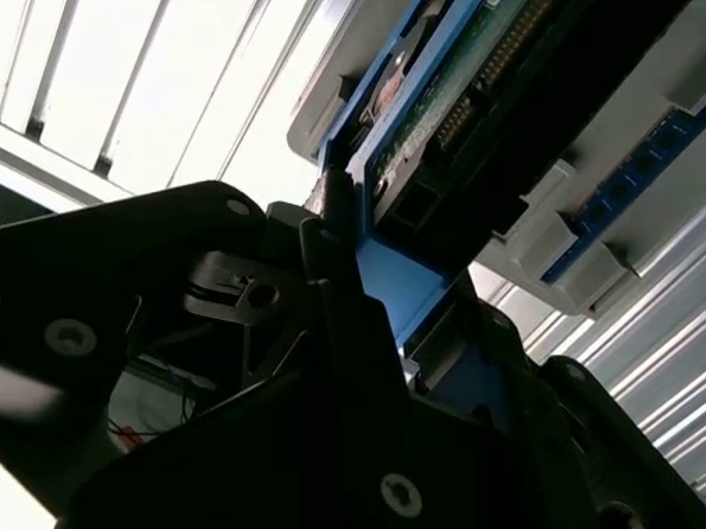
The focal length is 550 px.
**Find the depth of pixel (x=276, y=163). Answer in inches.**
11.9 inches

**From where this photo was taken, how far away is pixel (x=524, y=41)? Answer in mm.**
102 millimetres

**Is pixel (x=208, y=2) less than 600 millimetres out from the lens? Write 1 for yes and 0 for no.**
1

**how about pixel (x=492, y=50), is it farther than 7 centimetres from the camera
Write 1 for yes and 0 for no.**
1

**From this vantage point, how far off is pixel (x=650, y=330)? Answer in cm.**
35.1 centimetres

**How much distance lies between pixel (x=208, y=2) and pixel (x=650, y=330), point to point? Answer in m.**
0.321 metres

